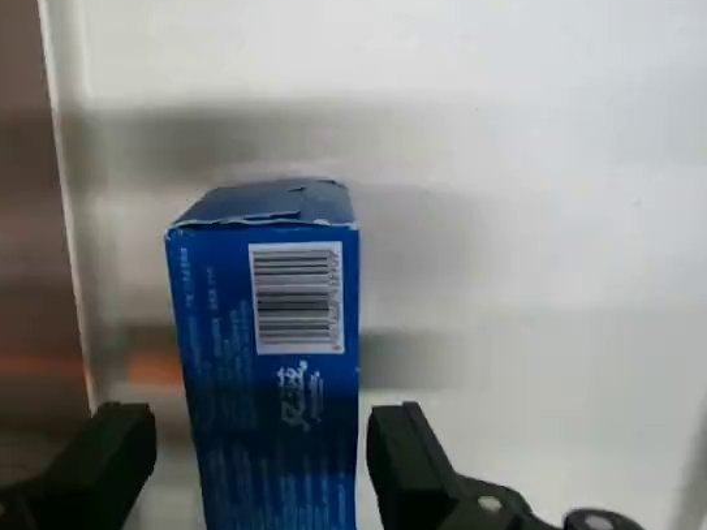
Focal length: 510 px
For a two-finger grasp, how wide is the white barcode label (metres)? about 0.025 metres
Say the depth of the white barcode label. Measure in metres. about 0.141 metres
